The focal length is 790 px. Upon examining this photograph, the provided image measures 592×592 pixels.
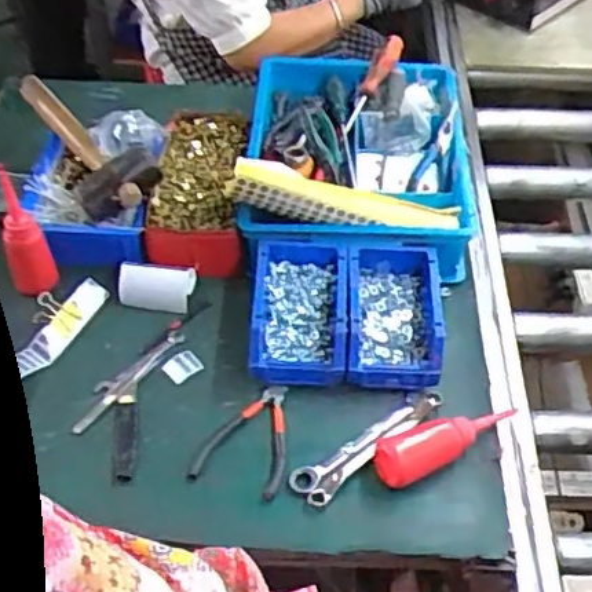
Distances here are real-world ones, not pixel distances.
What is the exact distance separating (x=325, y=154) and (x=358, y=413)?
0.361 meters

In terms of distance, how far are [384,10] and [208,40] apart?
0.294 meters

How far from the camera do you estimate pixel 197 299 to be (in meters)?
0.939

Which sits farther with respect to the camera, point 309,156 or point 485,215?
point 485,215

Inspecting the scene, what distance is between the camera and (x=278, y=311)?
87.6 centimetres

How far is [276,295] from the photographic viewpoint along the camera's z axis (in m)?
0.886

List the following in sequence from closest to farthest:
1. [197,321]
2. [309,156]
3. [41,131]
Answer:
[197,321] < [309,156] < [41,131]

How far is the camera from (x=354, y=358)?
2.724 feet

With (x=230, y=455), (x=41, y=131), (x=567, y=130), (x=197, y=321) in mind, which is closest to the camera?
(x=230, y=455)

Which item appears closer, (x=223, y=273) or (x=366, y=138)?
(x=223, y=273)

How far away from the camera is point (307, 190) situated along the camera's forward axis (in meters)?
0.873

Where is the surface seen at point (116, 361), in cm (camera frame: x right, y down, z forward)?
(-19.3, 7.1, 85.8)

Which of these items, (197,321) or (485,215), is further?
(485,215)

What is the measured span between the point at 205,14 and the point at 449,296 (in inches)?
25.16

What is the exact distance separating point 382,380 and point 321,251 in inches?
6.48

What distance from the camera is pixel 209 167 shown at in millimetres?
1015

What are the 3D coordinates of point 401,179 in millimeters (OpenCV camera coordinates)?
(132, -145, 994)

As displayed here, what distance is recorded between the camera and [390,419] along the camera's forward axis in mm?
820

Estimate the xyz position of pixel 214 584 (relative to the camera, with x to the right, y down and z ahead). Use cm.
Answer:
(-3.4, 12.0, 32.7)

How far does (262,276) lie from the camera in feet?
2.919

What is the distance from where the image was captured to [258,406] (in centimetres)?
82.5

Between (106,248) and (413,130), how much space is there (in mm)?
437

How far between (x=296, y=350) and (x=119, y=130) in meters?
0.331
